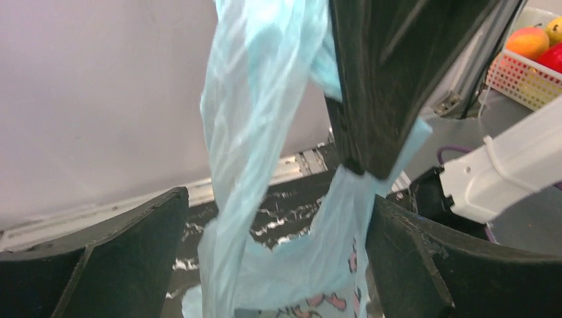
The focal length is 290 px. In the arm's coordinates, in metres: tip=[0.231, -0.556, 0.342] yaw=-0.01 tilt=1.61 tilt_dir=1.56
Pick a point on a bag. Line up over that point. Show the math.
Bag: at (266, 74)
Spot straight below the gripper: (271, 195)
Error right in the picture ≈ 0.006 m
Error up in the picture ≈ -0.010 m (measured in the arm's xy plane; from this camera angle, the point appears above the landing spot)
Picture right, in the arm's axes = (cos(yaw), sin(yaw)) = (cos(-0.01), sin(-0.01)) = (1.000, -0.010)
Picture up, in the arm's axes = (-sin(yaw), cos(yaw)) = (0.010, 1.000)
Move = error right × picture right + error up × picture up = 0.006 × (1.000, -0.010) + (-0.010) × (0.010, 1.000) = (0.006, -0.010) m
New position = tip + move = (0.231, -0.556) + (0.006, -0.010) = (0.237, -0.566) m
Distance to move = √(0.006² + (-0.010)²) = 0.012 m
Lined up already (within 0.02 m)? 0.012 < 0.02, so yes
